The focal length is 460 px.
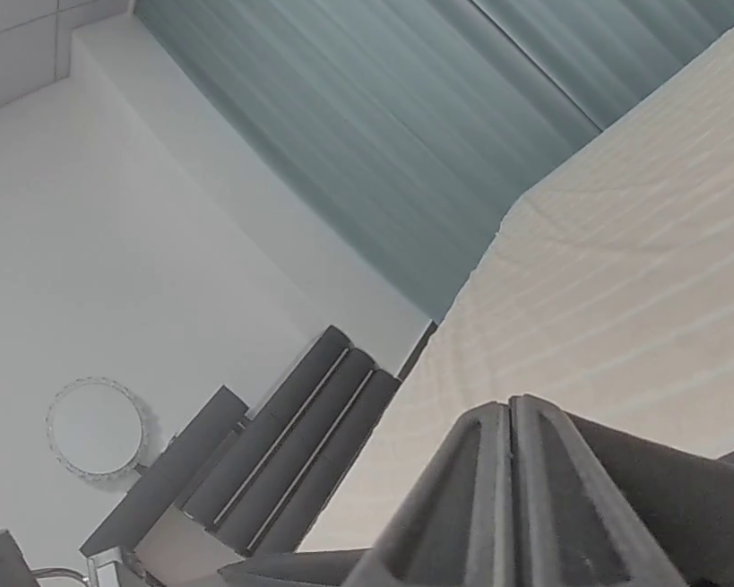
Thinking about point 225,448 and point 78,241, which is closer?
point 225,448

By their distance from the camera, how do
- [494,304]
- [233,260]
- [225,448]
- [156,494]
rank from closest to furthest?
[494,304]
[156,494]
[225,448]
[233,260]

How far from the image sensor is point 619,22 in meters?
1.275

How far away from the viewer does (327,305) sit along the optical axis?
2769mm

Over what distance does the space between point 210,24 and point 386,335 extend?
2.091 meters

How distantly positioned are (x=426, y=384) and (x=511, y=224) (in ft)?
2.207

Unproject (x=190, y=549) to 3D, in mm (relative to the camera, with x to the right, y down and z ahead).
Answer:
(-876, 1234, 2202)

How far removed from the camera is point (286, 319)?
116.85 inches

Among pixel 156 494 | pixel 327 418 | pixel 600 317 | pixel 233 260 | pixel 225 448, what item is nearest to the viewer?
pixel 600 317

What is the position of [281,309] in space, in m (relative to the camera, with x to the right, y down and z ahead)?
(-0.514, 0.105, 2.926)

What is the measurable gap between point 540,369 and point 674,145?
0.536 m

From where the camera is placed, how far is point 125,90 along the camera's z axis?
258.6 centimetres

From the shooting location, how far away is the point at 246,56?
2.404m

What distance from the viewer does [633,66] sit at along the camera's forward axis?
1354 mm

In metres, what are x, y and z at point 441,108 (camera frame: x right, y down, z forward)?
(0.312, -0.814, 1.948)

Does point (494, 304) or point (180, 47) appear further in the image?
point (180, 47)

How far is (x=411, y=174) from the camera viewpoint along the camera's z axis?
7.546 ft

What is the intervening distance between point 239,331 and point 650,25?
2.607 metres

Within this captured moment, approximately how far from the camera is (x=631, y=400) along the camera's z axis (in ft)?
1.488

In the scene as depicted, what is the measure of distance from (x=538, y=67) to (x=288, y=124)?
1502 millimetres

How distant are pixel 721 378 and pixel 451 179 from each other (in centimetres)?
194.5

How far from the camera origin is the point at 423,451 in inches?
32.19
